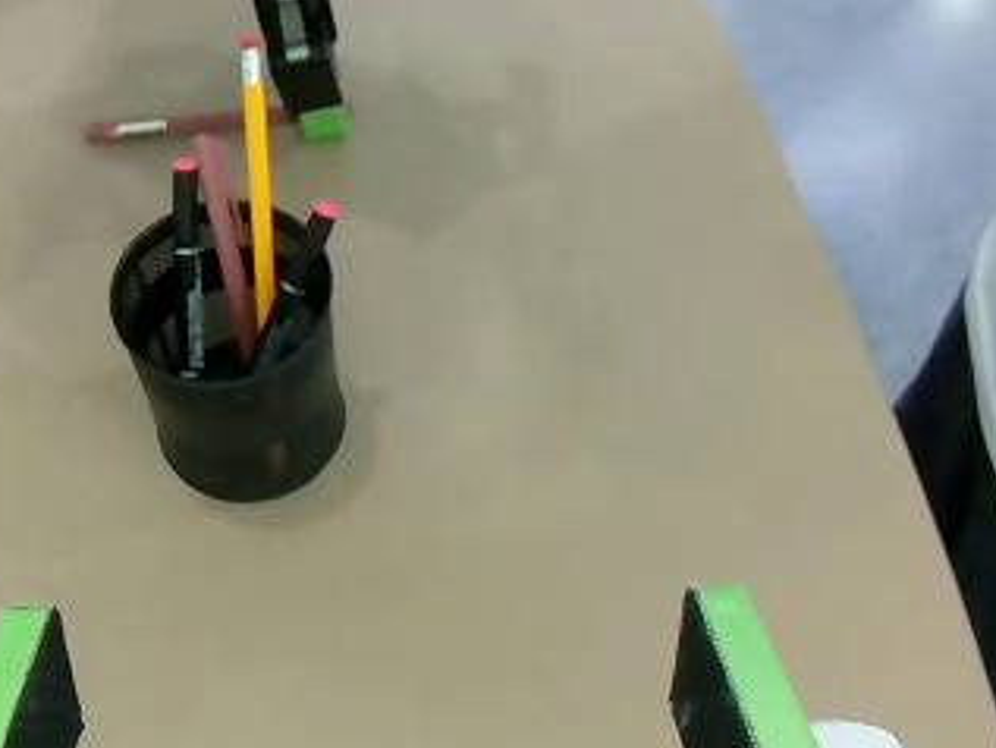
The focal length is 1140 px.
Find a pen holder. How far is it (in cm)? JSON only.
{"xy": [246, 438], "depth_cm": 42.9}
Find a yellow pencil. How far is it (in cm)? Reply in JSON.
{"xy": [262, 139], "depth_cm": 41.8}
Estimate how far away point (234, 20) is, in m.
0.641
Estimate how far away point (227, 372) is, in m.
0.451
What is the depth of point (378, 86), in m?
0.605
